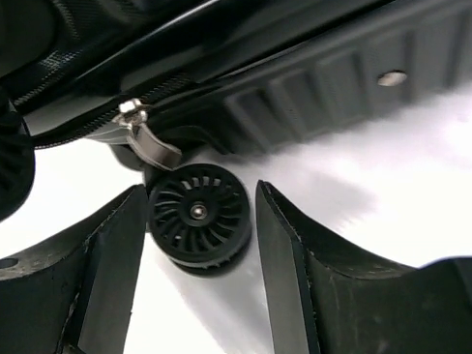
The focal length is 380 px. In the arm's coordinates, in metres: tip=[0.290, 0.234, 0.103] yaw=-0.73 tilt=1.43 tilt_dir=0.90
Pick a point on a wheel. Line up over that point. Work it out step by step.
Wheel: pixel (199, 208)
Spot straight below the gripper: (246, 232)
Gap right in the image ~ -0.023 m
Gap up in the image ~ 0.015 m
Image right, in the arm's axes = (cos(yaw), sin(yaw)) = (cos(-0.73), sin(-0.73)) = (0.745, -0.667)
Image up, in the arm's axes = (-sin(yaw), cos(yaw)) = (0.667, 0.745)
Move = gap right * image right + gap up * image up = -0.023 * (0.745, -0.667) + 0.015 * (0.667, 0.745) = (-0.007, 0.027) m
Target = tip + move = (0.290, 0.234) + (-0.007, 0.027) = (0.283, 0.261) m
Length of the move = sqrt((-0.007)**2 + 0.027**2) = 0.028 m
Already lined up (within 0.02 m)? 0.028 >= 0.02, so no
